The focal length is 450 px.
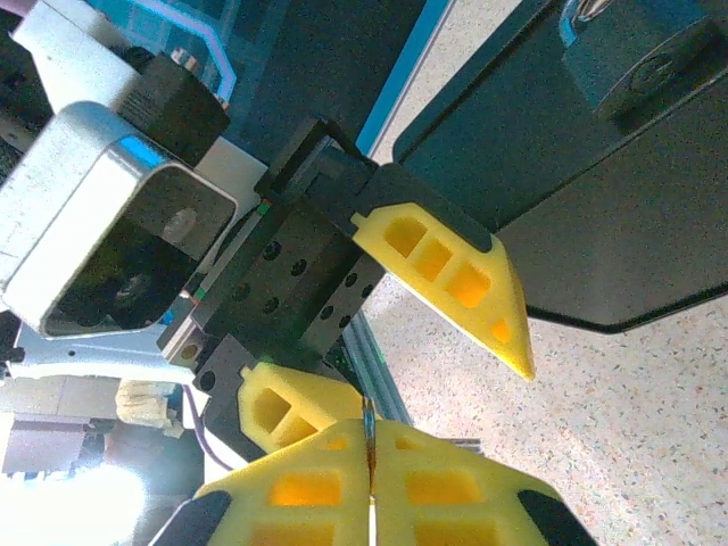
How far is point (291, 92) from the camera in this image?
2.179ft

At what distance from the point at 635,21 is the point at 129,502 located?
129.66 inches

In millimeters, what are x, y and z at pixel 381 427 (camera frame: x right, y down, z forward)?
(3, 29, 85)

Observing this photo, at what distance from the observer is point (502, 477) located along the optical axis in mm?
67

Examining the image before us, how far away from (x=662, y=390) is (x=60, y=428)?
5.017m

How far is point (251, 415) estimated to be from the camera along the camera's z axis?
0.424 feet

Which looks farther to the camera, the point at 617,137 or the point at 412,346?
the point at 412,346

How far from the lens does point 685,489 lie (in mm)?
242

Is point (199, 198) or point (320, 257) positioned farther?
point (320, 257)

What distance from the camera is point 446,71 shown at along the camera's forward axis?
0.538 meters

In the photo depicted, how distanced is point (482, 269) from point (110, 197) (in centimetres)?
9.1

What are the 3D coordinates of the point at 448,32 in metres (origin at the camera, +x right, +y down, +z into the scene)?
(0.104, -0.307, 0.553)

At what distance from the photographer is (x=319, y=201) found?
0.135 m

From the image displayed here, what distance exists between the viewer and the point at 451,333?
42.7 centimetres

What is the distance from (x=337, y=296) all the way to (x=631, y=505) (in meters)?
0.230

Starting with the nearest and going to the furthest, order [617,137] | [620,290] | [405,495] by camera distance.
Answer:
1. [405,495]
2. [617,137]
3. [620,290]

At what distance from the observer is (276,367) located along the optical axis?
136mm

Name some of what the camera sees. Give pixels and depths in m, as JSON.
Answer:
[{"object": "padlock", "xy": [620, 51], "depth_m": 0.121}]
